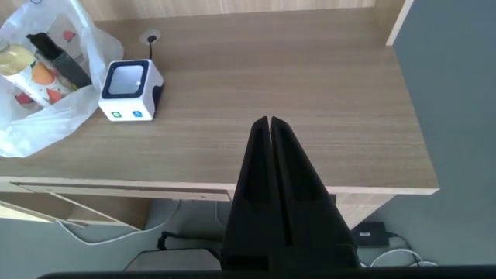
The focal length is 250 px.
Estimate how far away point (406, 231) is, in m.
0.980
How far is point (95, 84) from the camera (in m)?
0.518
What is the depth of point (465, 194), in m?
1.037
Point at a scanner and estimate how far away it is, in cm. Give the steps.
Location: (129, 91)
Edge pixels: (130, 60), (130, 121)
Span in the image = 121 - 60 = 61 px
Real span ≈ 12.3 cm
Distance from the camera = focal length * real span / span in the image = 250 * 12.3 / 61 = 50.4 cm
